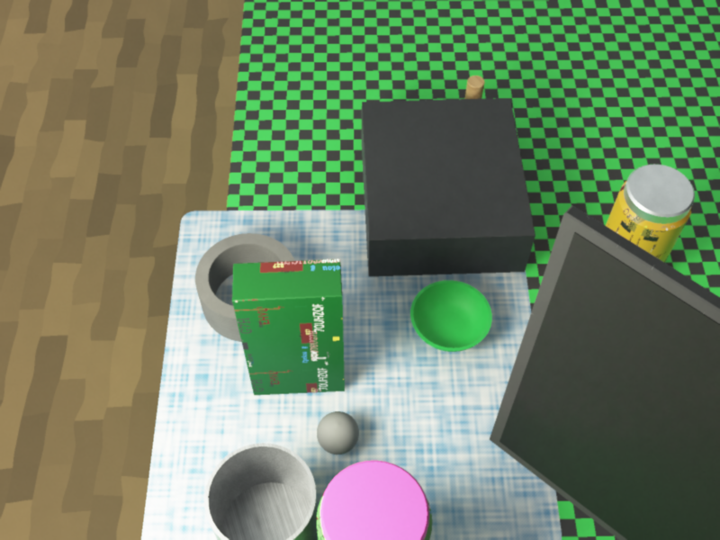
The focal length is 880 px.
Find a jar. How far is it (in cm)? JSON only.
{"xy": [652, 209], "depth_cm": 84.2}
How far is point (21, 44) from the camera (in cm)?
219.7
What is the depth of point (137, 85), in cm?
212.1
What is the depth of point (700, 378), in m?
0.478
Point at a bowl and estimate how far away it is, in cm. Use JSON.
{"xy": [451, 316], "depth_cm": 90.8}
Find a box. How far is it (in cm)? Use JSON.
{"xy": [444, 188], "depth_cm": 91.7}
